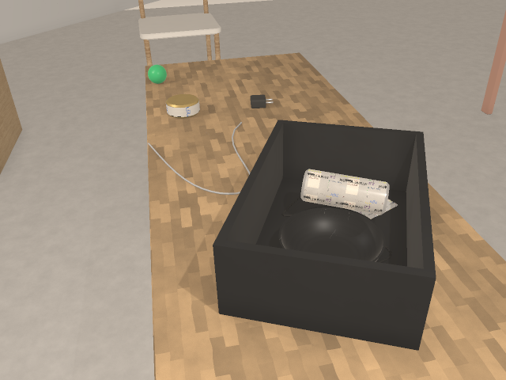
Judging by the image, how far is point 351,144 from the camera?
86.9cm

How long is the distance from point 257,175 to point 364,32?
3836 millimetres

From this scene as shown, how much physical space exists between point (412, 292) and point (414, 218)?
0.175m

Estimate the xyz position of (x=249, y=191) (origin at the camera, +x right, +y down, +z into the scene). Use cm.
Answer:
(-0.5, 0.2, 68.6)

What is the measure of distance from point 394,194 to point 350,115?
1.218 feet

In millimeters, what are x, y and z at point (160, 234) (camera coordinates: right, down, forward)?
(-156, 75, 802)

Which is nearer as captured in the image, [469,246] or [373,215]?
[469,246]

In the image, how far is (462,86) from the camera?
302.6 centimetres

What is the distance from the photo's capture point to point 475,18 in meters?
4.510

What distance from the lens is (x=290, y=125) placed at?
880mm

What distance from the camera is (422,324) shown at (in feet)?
1.856

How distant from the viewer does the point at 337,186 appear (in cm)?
74.7

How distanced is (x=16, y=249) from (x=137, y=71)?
6.567ft

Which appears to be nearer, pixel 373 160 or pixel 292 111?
pixel 373 160

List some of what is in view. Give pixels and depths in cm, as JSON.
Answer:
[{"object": "can", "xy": [183, 105], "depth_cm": 118.9}]

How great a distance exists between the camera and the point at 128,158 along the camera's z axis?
2325 mm

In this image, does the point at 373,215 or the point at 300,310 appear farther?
the point at 373,215

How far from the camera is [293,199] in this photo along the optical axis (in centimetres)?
87.7
